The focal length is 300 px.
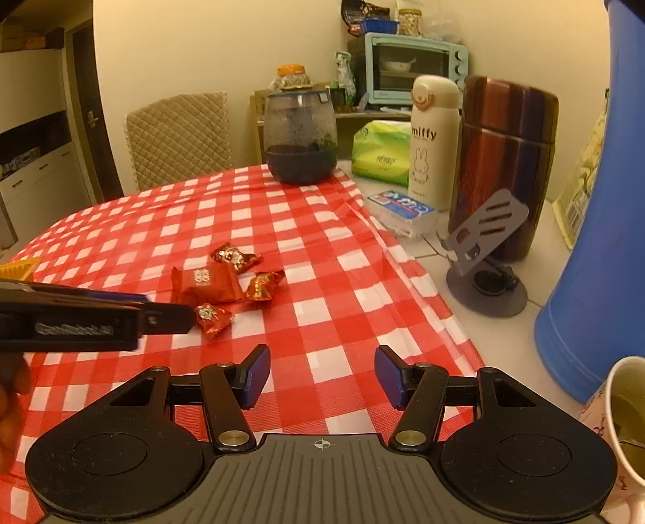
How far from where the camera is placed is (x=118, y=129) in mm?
1068

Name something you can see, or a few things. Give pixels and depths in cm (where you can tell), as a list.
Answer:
- cup (625,423)
- larger red packet (206,284): 25.8 cm
- yellow packet (18,268)

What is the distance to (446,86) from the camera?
29.6 cm

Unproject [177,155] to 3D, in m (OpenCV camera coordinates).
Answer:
(-0.570, -0.487, 1.026)

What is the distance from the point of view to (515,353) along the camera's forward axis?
20.4cm

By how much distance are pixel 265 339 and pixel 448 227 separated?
0.266 metres

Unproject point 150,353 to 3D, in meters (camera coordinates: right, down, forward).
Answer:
(-0.146, 0.064, 0.222)

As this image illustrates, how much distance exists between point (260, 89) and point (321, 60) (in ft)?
1.007

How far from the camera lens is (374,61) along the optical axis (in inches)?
35.29

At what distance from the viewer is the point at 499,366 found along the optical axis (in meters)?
0.198

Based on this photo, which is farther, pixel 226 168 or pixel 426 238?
pixel 226 168

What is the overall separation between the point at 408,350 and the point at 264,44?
54.25 inches

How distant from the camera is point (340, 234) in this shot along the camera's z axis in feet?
1.114

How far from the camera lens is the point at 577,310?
16.0 centimetres

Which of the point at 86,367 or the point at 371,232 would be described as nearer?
the point at 86,367

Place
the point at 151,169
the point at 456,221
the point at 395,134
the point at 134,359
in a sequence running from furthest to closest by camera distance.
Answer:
the point at 151,169 > the point at 395,134 > the point at 456,221 > the point at 134,359

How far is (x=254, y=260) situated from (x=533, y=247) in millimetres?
348

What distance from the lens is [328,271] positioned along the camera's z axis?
0.972ft
